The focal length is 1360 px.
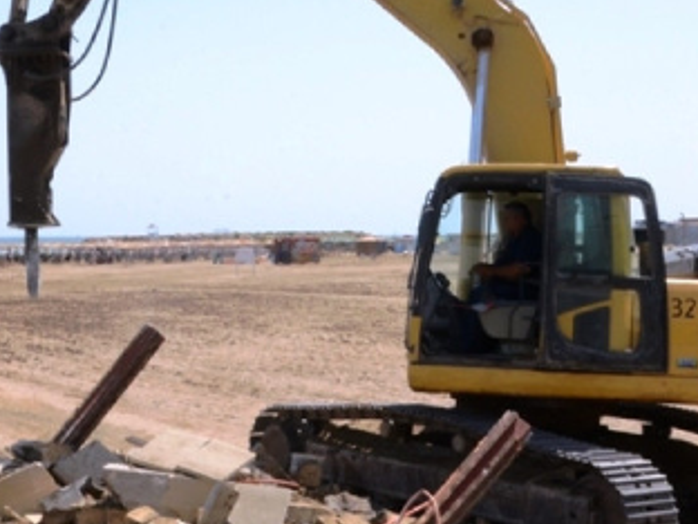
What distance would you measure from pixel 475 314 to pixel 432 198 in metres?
0.89

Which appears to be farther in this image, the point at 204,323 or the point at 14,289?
the point at 14,289

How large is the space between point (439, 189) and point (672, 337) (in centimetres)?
188

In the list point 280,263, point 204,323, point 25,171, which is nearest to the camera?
point 25,171

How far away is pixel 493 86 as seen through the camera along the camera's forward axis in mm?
10673

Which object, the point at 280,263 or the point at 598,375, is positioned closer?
the point at 598,375

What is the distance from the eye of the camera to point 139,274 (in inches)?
2289

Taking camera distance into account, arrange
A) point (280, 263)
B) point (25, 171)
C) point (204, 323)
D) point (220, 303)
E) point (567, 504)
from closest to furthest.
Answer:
point (567, 504) → point (25, 171) → point (204, 323) → point (220, 303) → point (280, 263)

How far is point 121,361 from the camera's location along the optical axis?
412 inches

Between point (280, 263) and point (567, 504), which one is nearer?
point (567, 504)

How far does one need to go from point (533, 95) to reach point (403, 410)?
8.56 ft

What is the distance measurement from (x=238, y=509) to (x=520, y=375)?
2.96 metres

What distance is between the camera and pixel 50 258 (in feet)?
239

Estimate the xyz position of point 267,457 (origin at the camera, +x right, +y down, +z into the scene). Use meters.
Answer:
(-0.69, 1.64, 11.45)

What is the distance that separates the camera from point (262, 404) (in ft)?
57.2

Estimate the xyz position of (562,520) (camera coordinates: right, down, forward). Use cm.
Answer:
(138, 168, 920)

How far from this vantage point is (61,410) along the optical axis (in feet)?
54.4

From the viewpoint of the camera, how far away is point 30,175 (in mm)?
10875

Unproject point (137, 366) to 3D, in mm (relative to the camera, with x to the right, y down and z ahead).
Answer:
(-1631, 807, 10448)

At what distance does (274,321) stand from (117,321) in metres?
3.67

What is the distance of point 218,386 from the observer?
1916cm

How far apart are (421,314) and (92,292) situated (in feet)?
112

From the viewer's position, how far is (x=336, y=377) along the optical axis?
20.2 m
